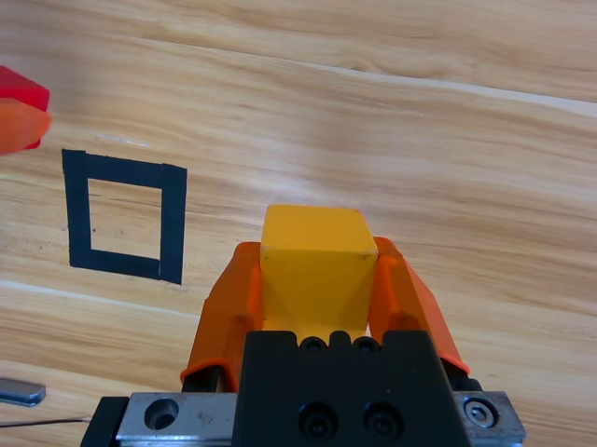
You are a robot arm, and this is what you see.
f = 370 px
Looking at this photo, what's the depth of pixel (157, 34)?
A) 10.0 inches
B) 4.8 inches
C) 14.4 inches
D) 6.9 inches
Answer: A) 10.0 inches
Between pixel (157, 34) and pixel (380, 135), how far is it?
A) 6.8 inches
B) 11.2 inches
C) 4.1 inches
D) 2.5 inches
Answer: A) 6.8 inches
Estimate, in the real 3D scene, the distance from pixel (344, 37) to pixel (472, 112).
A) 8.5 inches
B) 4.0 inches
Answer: B) 4.0 inches
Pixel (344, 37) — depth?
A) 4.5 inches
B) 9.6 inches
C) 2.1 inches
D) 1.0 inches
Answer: B) 9.6 inches
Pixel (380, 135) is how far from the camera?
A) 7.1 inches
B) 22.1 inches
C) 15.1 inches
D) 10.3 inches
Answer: D) 10.3 inches
